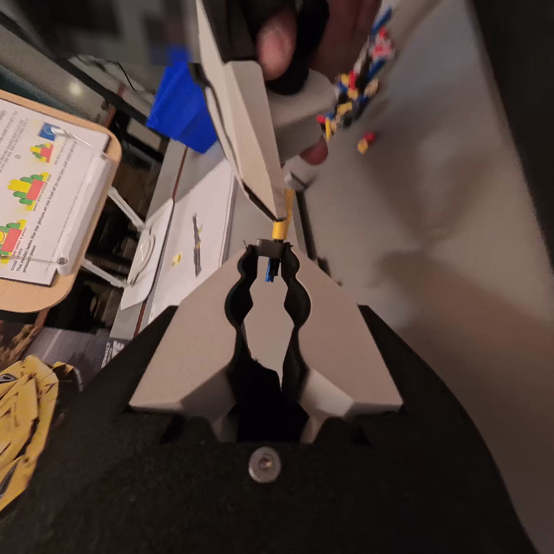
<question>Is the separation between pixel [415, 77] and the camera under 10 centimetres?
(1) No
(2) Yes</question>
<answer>1</answer>
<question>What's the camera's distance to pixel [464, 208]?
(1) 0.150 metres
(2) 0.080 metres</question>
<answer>1</answer>
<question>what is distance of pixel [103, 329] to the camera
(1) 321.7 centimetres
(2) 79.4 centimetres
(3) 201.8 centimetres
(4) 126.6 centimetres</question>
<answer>3</answer>
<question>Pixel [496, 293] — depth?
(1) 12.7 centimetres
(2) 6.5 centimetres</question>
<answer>1</answer>
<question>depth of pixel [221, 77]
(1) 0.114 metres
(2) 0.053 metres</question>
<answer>1</answer>
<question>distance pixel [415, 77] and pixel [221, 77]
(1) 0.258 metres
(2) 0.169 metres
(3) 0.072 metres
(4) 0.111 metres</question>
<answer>2</answer>
